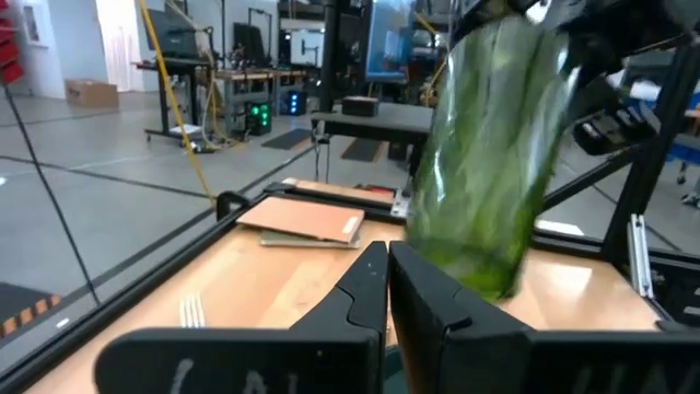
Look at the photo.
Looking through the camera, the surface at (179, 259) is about 0.5 m away.
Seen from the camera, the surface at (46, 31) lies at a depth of 4.7 m.
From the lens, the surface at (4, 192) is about 2.6 m away.
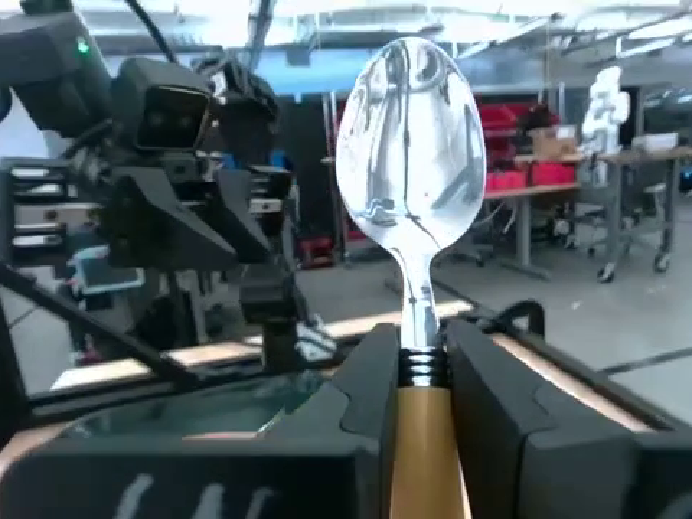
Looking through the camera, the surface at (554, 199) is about 3.4 m away.
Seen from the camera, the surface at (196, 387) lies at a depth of 0.6 m.
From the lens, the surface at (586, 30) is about 4.4 m away.
